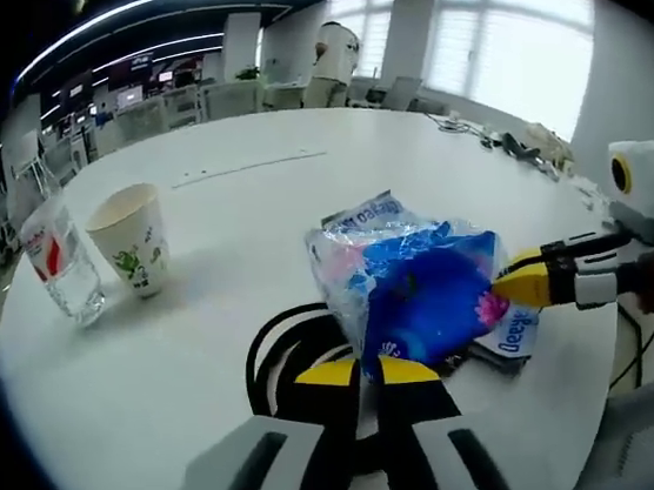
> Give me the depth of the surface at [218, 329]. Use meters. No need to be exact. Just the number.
0.17
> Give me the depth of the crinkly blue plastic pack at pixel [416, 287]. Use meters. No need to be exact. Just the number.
0.15
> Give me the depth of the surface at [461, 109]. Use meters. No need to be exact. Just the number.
1.94
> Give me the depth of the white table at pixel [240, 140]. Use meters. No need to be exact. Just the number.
0.55
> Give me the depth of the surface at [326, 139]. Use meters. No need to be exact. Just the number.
0.56
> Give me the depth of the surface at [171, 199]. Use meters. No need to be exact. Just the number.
0.32
